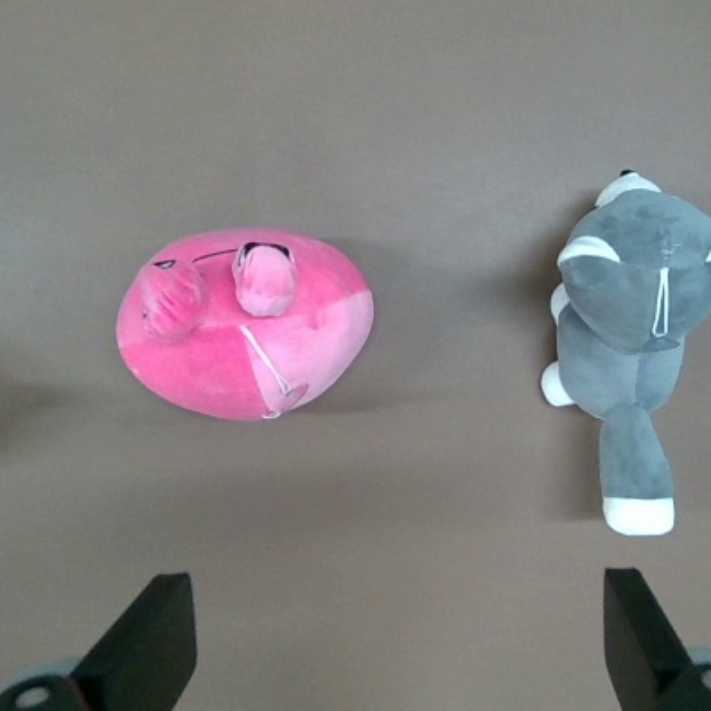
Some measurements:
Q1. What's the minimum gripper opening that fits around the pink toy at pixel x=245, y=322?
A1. ~18.1cm

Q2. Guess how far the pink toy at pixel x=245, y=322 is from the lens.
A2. ~45.8cm

